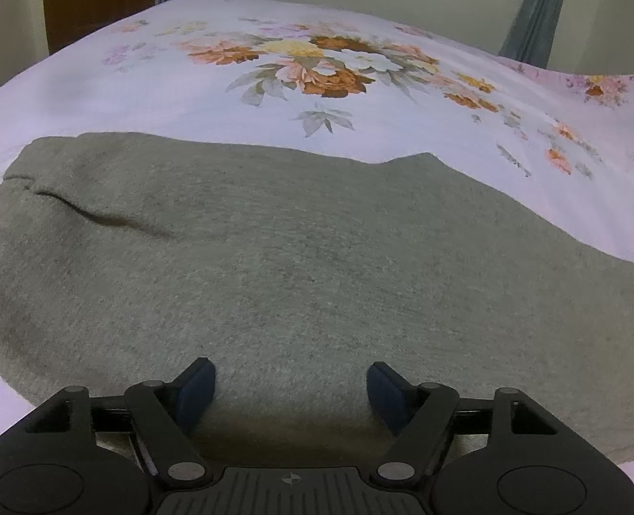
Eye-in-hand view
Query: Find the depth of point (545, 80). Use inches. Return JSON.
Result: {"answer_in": 34.1}
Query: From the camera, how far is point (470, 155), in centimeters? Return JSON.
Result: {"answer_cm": 35.3}
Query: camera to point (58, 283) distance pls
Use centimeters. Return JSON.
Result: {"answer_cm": 14.3}
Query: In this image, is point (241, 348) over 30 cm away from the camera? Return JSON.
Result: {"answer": false}
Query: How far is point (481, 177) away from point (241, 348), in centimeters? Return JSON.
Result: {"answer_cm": 29.0}
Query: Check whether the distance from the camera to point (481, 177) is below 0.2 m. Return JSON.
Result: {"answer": false}
